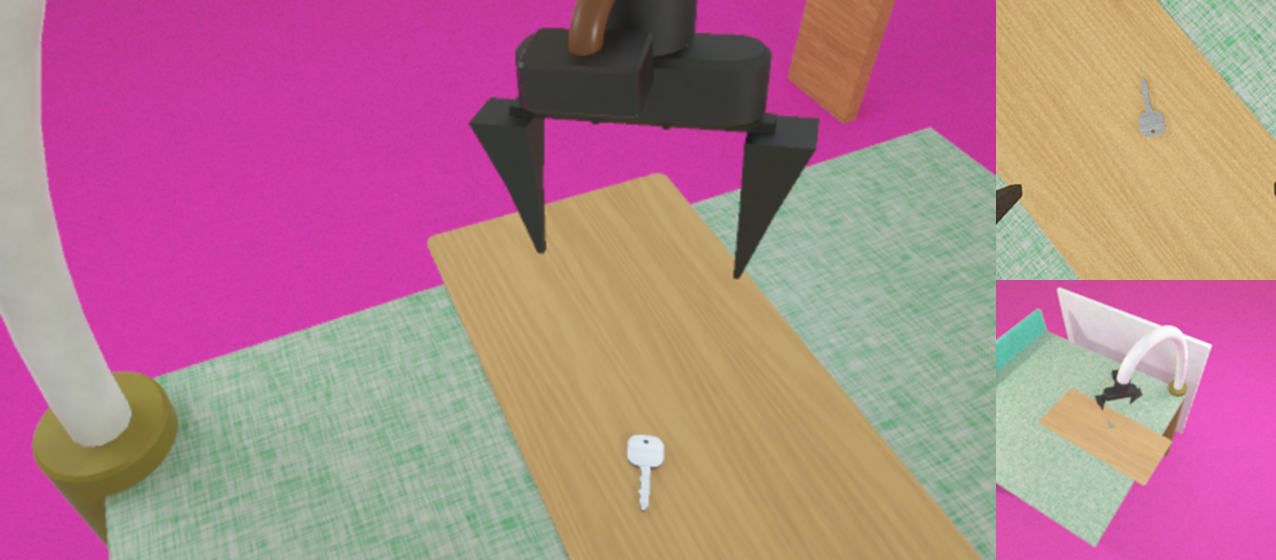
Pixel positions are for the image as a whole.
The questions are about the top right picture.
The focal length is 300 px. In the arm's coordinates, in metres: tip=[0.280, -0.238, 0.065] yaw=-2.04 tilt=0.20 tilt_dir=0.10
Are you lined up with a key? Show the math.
Key: pixel (1150, 116)
Going straight down, the gripper lands at: (1177, 145)
Gap right in the picture ≈ -0.025 m
Gap up in the picture ≈ 0.027 m
Picture right, in the arm's axes = (cos(yaw), sin(yaw)) = (cos(-2.04), sin(-2.04)) = (-0.452, -0.892)
Picture up, in the arm's axes = (-sin(yaw), cos(yaw)) = (0.892, -0.452)
Move = gap right × picture right + gap up × picture up = -0.025 × (-0.452, -0.892) + 0.027 × (0.892, -0.452) = (0.035, 0.010) m
New position = tip + move = (0.280, -0.238) + (0.035, 0.010) = (0.315, -0.228) m
Length of the move = √(0.035² + 0.010²) = 0.036 m
Lined up (within 0.02 m)? 0.036 ≥ 0.02, so no
